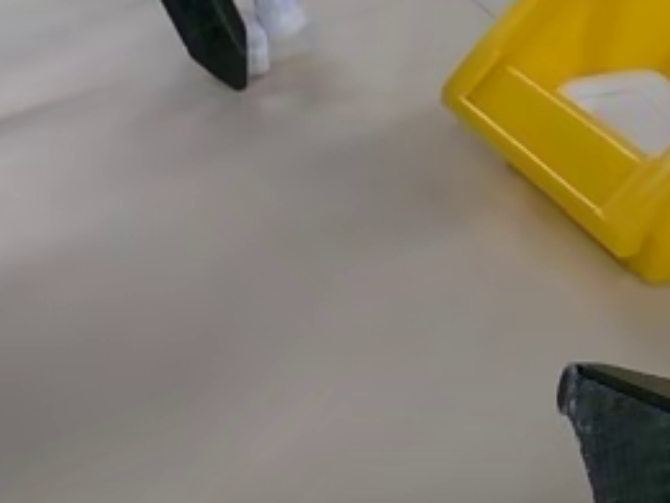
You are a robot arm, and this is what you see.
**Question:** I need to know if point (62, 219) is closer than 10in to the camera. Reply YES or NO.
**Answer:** NO

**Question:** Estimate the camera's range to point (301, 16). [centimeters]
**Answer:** 51.9cm

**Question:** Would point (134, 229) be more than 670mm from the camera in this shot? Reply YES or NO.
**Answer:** NO

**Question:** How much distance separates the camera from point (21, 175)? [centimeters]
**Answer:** 41.6cm

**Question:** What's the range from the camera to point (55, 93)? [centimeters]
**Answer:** 48.7cm

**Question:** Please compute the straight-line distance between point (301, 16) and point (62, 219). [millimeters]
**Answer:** 191mm

